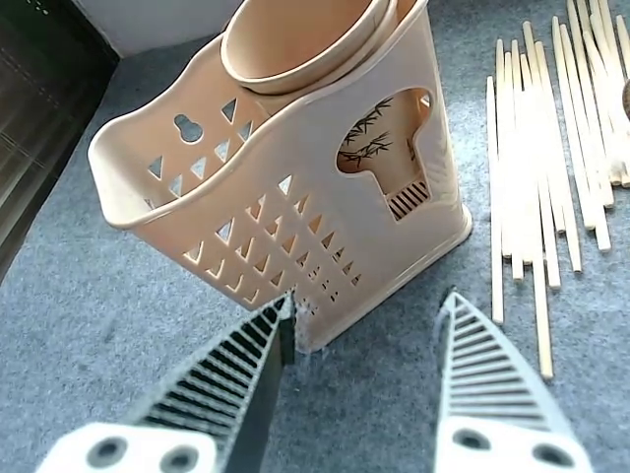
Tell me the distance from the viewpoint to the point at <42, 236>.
45.7 cm
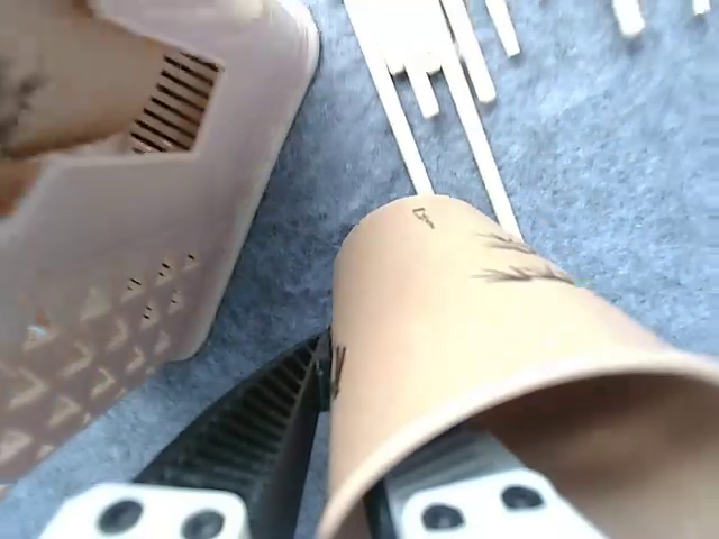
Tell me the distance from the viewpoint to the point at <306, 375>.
11.7 cm
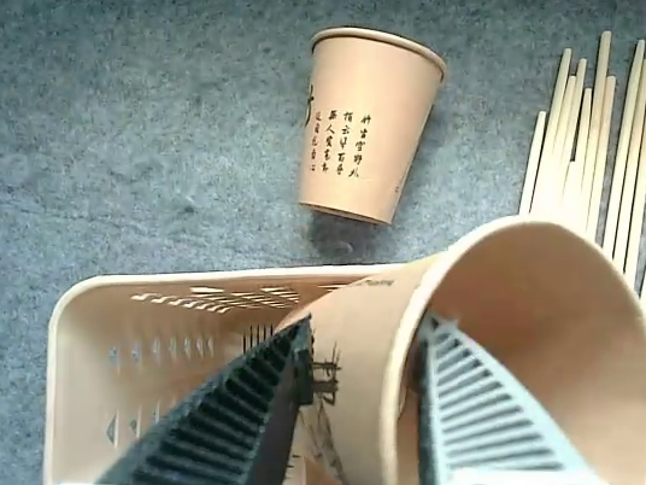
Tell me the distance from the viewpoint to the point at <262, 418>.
10.1 cm
